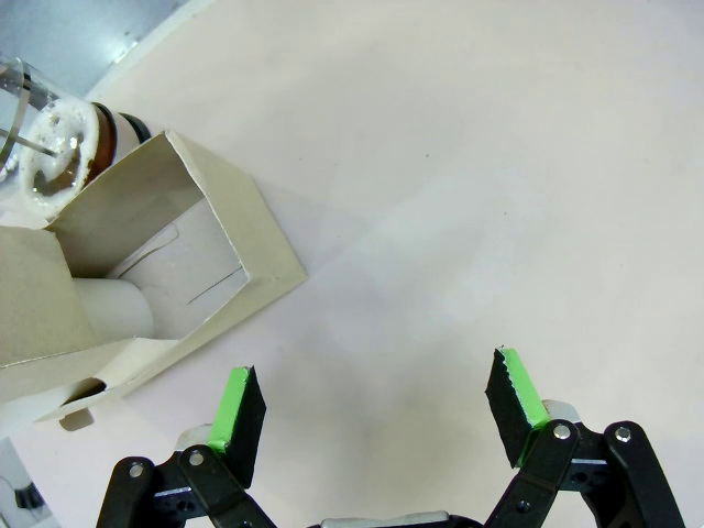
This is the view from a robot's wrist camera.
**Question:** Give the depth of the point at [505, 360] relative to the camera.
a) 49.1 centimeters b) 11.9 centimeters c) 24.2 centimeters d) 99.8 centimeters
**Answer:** b

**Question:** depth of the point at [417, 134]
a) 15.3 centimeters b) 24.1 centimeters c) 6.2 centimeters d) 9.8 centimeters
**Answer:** b

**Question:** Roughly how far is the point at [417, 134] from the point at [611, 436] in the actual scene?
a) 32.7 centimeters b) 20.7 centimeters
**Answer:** b

